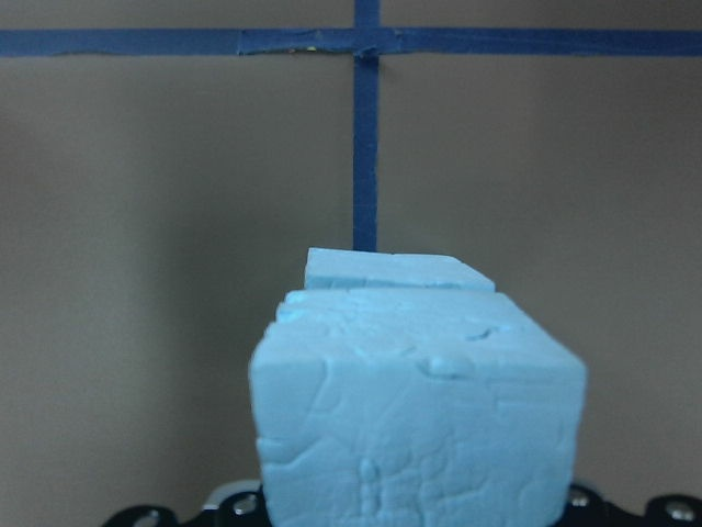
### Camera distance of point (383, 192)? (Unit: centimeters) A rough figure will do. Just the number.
21

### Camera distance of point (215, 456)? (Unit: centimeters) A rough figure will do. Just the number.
23

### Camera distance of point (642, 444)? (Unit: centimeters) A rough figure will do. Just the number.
23

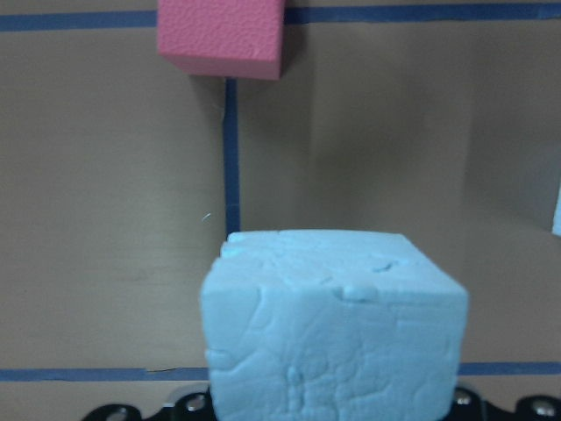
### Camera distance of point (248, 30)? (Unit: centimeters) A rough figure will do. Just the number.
20

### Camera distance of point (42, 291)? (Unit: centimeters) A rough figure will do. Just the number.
28

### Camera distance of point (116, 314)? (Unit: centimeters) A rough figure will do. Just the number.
29

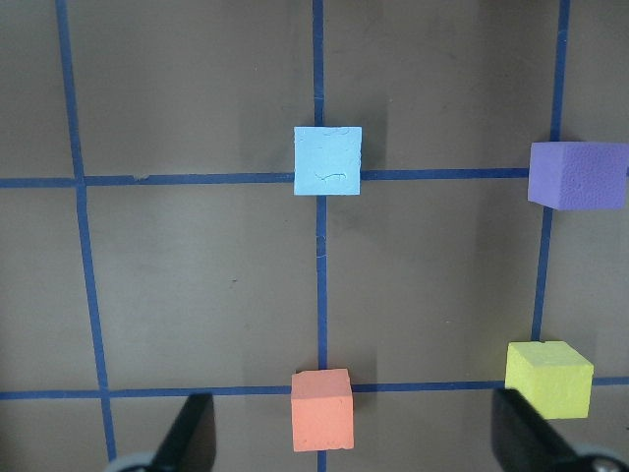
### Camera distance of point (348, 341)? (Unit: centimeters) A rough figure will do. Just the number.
51

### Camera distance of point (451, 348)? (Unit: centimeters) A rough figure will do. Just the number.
51

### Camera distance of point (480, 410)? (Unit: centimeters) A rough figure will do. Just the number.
53

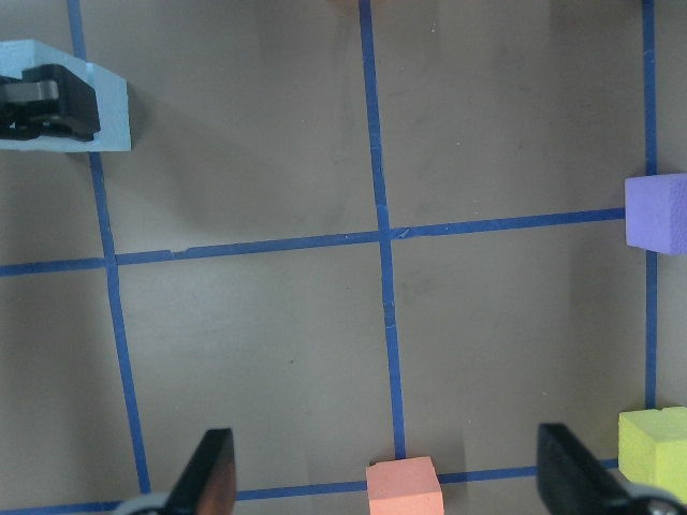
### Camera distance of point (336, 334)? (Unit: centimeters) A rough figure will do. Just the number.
46

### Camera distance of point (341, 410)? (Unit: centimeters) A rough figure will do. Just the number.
47

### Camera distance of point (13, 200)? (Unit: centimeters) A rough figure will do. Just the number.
44

